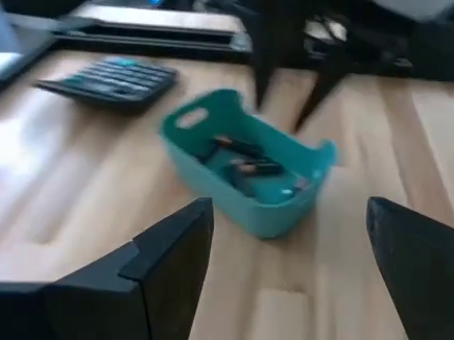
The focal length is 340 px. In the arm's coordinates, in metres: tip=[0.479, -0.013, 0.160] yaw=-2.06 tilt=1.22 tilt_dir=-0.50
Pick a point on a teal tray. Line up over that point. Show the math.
Teal tray: at (245, 173)
Going straight down, the gripper lands: below the image
Gap right in the image ≈ -0.027 m
Gap up in the image ≈ 0.180 m
Image right, in the arm's axes = (cos(yaw), sin(yaw)) = (cos(-2.06), sin(-2.06)) = (-0.470, -0.883)
Image up, in the arm's axes = (-sin(yaw), cos(yaw)) = (0.883, -0.470)
Move = gap right × image right + gap up × image up = -0.027 × (-0.470, -0.883) + 0.180 × (0.883, -0.470) = (0.172, -0.061) m
Target = tip + move = (0.479, -0.013) + (0.172, -0.061) = (0.651, -0.074) m
Length of the move = √(0.172² + (-0.061)²) = 0.182 m
Already lined up (within 0.02 m)? 0.182 ≥ 0.02, so no
